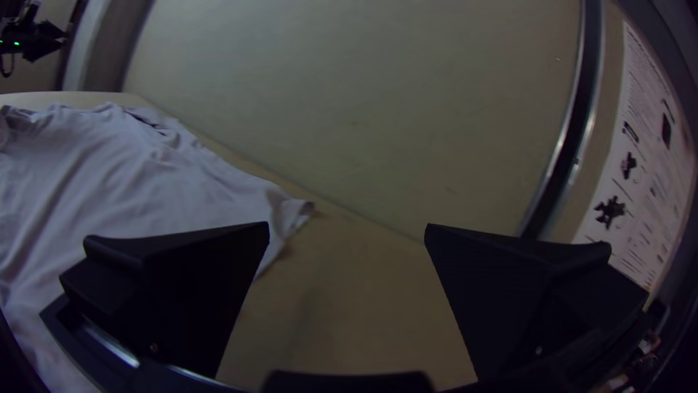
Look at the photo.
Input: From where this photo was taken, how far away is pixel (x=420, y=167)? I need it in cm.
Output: 54.2
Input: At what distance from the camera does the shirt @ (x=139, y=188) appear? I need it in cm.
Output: 26.4
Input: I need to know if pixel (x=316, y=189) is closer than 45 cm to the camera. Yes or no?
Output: No.
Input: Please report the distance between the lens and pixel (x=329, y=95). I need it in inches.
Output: 22.0
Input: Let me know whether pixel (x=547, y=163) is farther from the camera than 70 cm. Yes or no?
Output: No.
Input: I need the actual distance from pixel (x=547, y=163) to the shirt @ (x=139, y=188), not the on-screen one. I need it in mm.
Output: 829
